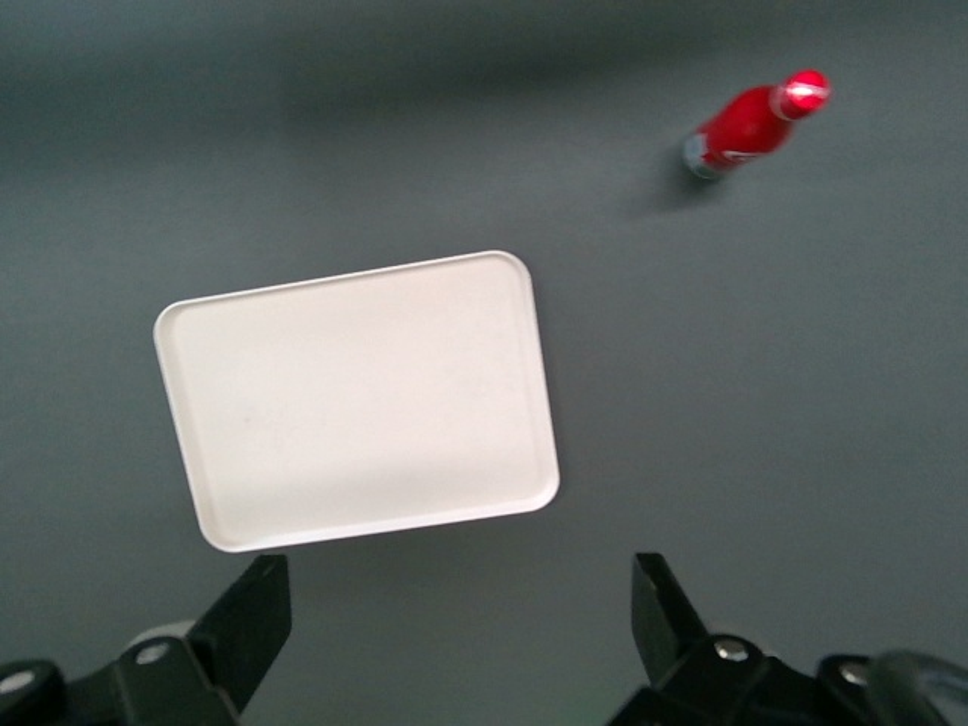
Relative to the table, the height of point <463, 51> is zero millimetres.
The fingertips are four hundred thirty-seven millimetres off the table.
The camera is five hundred eighty-three millimetres above the table.
